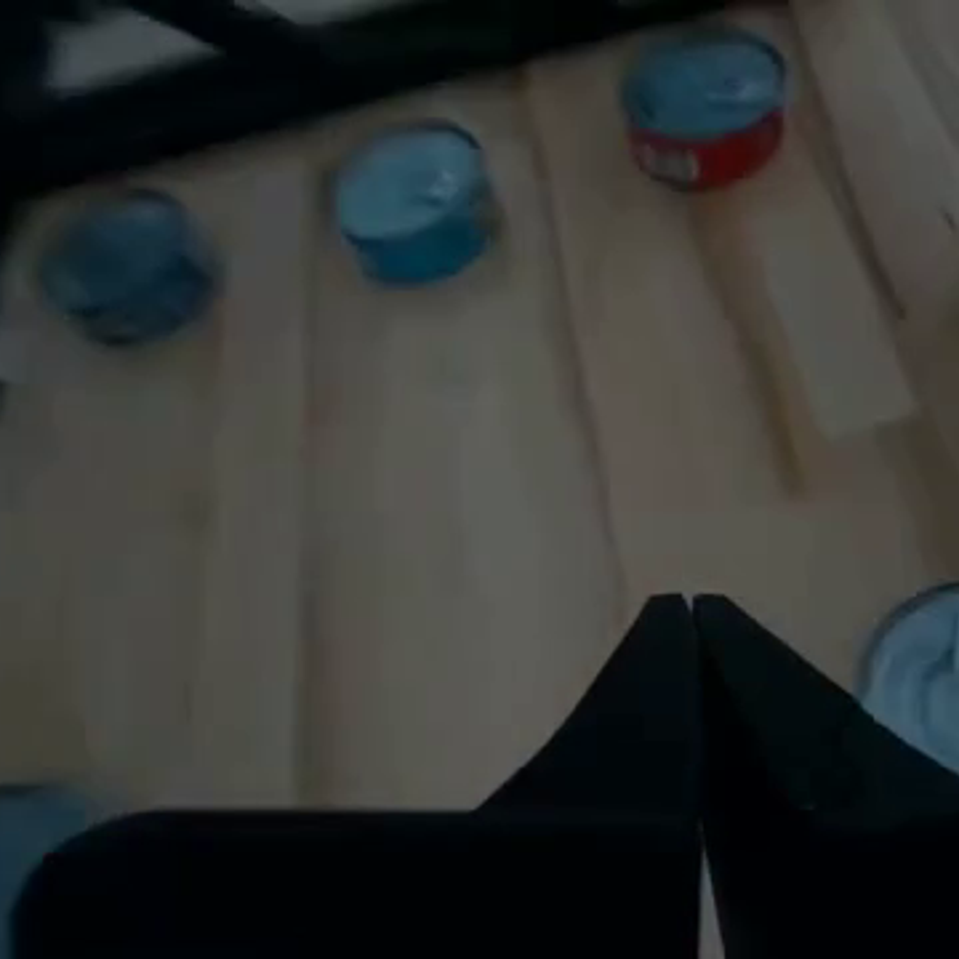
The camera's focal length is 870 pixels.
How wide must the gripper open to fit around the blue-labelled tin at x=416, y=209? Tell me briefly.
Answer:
The real-world width of the blue-labelled tin at x=416, y=209 is close to 3.0 in.
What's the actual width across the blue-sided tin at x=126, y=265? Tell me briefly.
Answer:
Side to side, the width of the blue-sided tin at x=126, y=265 is about 3.1 in.
